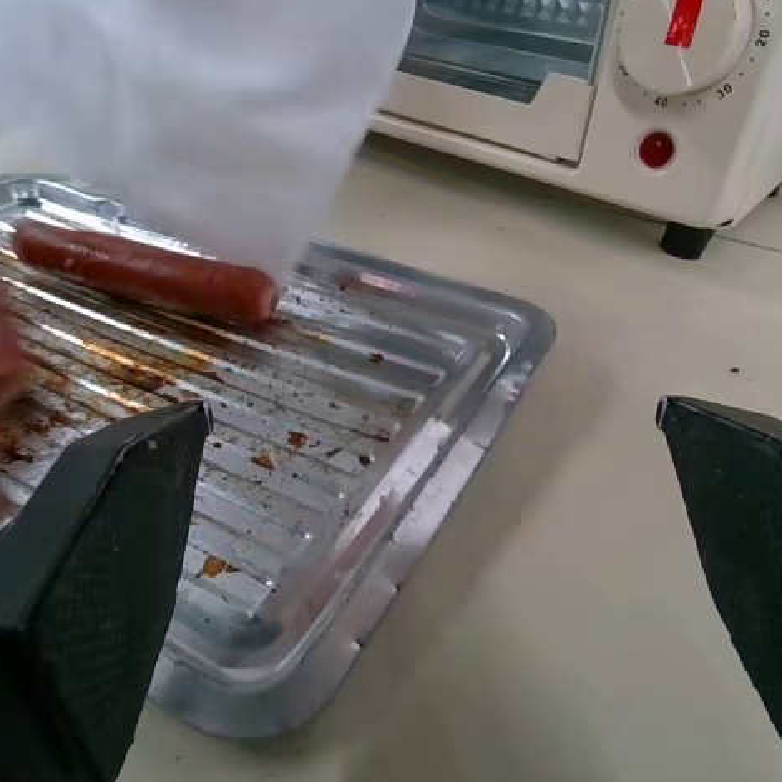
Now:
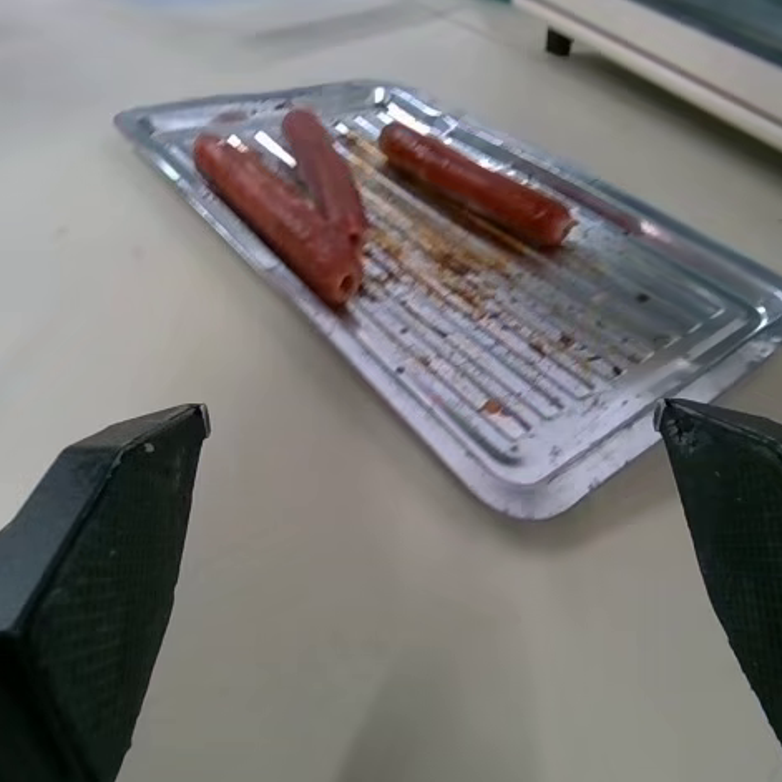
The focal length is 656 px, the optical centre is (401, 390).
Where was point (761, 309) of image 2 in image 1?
[501, 337]
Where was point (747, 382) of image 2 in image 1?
[509, 429]
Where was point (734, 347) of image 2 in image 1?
[485, 390]
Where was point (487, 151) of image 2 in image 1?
[166, 232]
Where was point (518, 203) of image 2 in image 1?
[210, 284]
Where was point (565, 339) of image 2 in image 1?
[295, 438]
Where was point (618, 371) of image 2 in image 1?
[365, 460]
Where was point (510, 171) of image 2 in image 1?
[198, 249]
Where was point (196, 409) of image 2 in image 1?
on the gripper
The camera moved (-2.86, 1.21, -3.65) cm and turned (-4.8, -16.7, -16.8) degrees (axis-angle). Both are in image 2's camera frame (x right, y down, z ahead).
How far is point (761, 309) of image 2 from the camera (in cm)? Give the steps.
Match in image 1: (501, 337)
Lens distortion: small
Without the rotation = (501, 337) rotated by (4.8, 16.7, 16.8) degrees = (733, 338)
Parallax in y = 338 - 309 = 29 px
Pixels from centre = 338 - 390 = -52 px
Depth = (focal length * move down - pixels from centre * move ahead) / parallax = (656 * 1.21 - (-52) * (-3.65)) / 29 = (793.76 - 189.8) / 29 = 603.96 / 29 = 20.8 cm
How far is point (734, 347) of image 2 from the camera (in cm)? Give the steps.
Match in image 1: (485, 390)
Lens distortion: small
Without the rotation = (485, 390) rotated by (4.8, 16.7, 16.8) degrees = (695, 389)
Parallax in y = 389 - 347 = 42 px
Pixels from centre = 389 - 390 = -1 px
Depth = (focal length * move down - pixels from centre * move ahead) / parallax = (656 * 1.21 - (-1) * (-3.65)) / 42 = (793.76 - 3.65) / 42 = 790.11 / 42 = 18.8 cm
